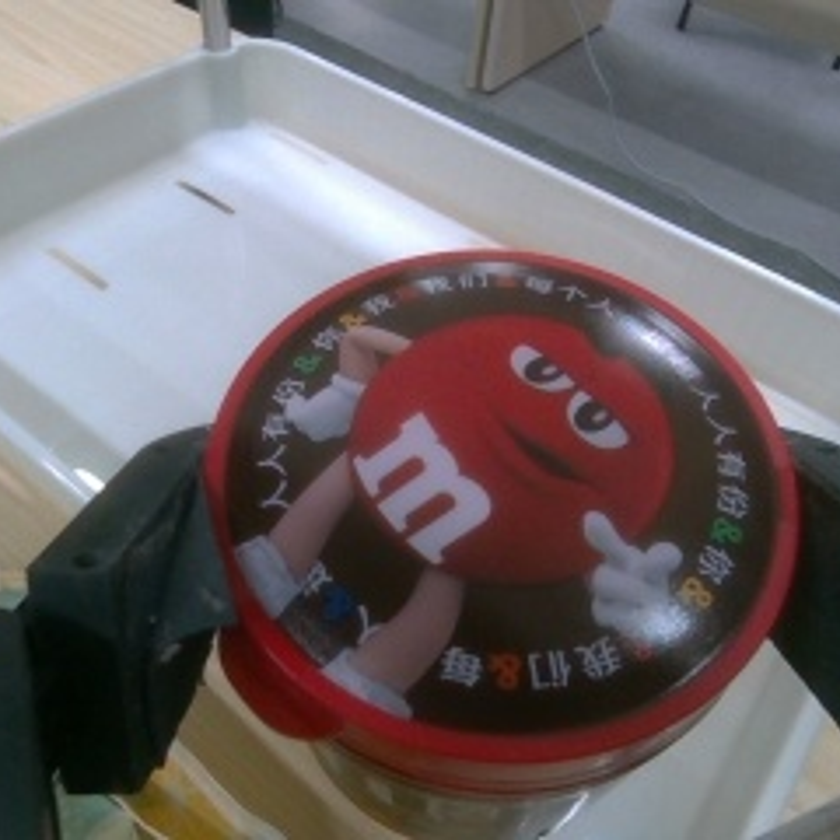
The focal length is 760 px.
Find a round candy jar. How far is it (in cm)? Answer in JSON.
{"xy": [498, 526], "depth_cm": 7.8}
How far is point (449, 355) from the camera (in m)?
0.090
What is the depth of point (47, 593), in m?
0.064
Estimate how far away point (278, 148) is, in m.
0.339
